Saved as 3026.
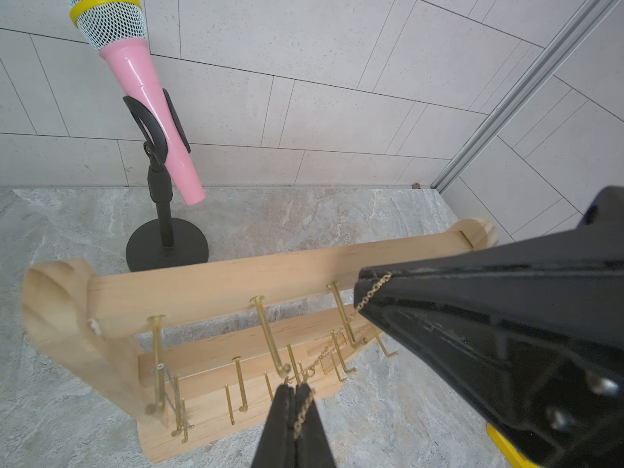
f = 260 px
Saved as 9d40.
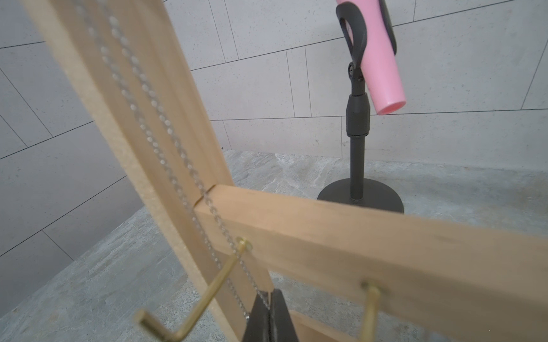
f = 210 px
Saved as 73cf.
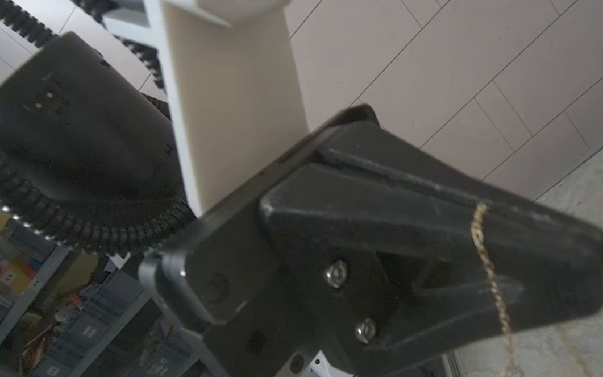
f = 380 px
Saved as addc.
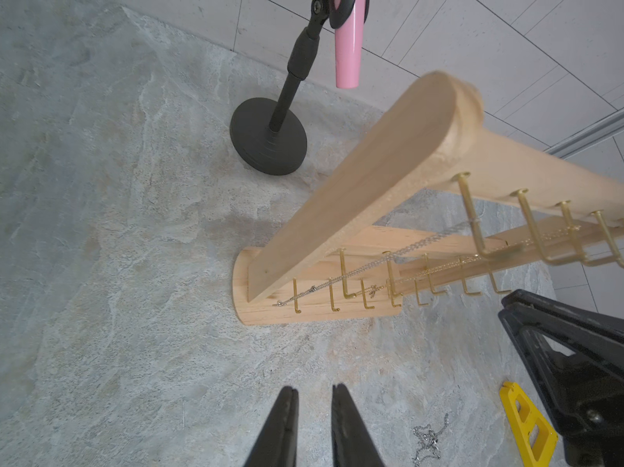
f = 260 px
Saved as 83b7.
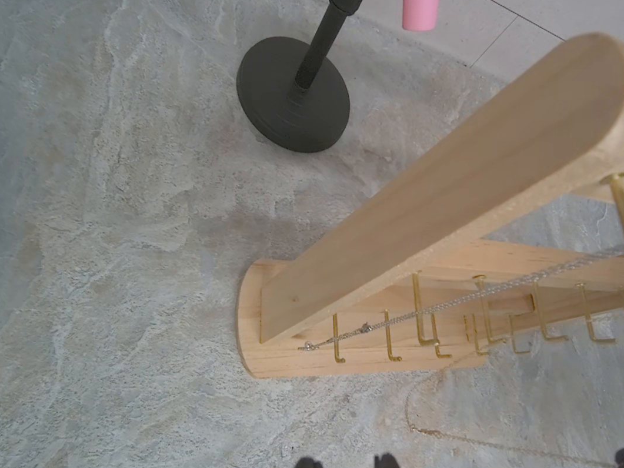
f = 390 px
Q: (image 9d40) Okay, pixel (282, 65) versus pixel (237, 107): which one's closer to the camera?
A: pixel (282, 65)
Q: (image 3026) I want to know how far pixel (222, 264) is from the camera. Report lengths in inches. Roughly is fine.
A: ~4 inches
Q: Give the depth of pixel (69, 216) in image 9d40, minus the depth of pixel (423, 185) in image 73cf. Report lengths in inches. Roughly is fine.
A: 12 inches
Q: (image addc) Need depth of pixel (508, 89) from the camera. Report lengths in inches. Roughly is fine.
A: ~20 inches
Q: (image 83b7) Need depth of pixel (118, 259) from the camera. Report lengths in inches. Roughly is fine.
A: ~11 inches
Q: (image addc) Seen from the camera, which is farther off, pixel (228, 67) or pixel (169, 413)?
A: pixel (228, 67)
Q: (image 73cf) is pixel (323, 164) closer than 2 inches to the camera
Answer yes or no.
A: no
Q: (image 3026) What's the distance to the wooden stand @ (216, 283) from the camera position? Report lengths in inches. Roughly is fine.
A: ~4 inches
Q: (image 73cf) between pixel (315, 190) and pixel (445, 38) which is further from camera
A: pixel (445, 38)
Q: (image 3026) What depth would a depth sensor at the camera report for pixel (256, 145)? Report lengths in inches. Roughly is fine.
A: ~19 inches
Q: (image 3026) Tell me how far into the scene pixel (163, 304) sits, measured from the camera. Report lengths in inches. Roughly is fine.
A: ~4 inches
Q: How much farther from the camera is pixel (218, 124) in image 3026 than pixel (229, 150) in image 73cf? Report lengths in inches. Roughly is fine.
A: 12 inches
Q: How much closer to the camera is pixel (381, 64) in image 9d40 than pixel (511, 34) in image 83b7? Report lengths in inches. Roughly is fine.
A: 13 inches
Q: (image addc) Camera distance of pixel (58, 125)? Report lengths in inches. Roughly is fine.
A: ~11 inches
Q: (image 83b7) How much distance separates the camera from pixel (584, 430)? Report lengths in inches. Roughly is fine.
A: ~16 inches
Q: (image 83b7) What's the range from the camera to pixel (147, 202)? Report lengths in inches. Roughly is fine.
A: ~12 inches
